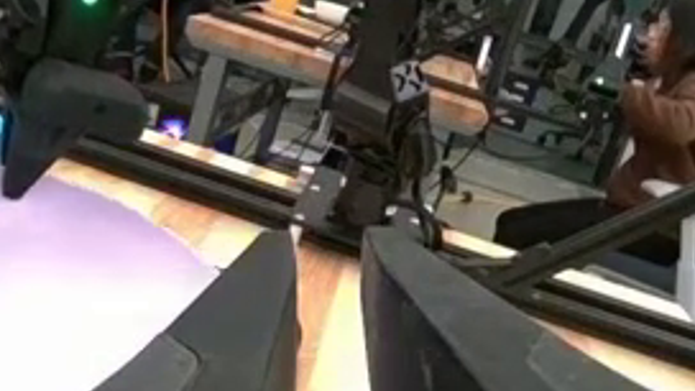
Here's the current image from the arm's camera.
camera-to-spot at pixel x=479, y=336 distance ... 8 cm.
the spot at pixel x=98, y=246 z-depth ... 49 cm.
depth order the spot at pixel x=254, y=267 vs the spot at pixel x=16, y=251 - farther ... The spot at pixel x=16, y=251.
